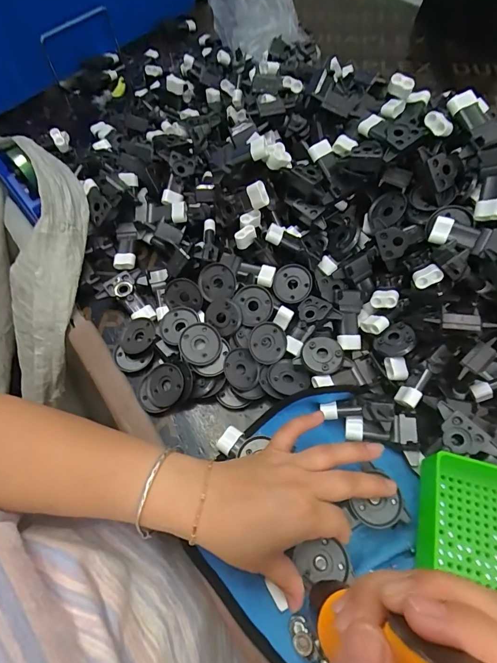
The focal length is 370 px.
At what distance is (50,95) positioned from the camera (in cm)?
64.3

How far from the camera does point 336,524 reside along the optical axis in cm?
26.2

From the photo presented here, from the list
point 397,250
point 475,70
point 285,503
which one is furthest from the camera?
point 475,70

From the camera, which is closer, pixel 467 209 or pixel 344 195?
pixel 467 209

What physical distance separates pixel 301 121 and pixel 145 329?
0.296 m

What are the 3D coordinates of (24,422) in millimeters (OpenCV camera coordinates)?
(-160, 65, 262)

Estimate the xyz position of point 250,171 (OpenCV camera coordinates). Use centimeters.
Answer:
(0.2, -18.0, 41.2)

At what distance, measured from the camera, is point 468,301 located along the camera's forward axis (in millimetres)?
353

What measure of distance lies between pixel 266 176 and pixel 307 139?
7.6 centimetres

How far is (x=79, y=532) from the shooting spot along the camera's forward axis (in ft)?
0.994

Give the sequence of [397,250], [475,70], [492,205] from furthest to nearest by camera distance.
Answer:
1. [475,70]
2. [397,250]
3. [492,205]

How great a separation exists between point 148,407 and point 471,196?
379 millimetres

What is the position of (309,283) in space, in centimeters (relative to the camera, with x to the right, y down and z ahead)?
(6.6, -5.1, 39.6)

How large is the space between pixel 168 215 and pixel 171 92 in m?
0.203

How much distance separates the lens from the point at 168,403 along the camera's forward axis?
1.189ft

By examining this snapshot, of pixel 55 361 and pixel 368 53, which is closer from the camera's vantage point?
pixel 55 361

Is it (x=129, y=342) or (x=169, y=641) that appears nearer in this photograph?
(x=169, y=641)

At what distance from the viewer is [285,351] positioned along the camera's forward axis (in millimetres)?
385

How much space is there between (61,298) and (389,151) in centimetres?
38.2

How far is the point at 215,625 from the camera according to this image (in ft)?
1.022

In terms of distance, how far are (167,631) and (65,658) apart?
0.088 meters

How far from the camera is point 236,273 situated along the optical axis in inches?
15.72

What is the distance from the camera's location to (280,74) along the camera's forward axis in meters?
0.431
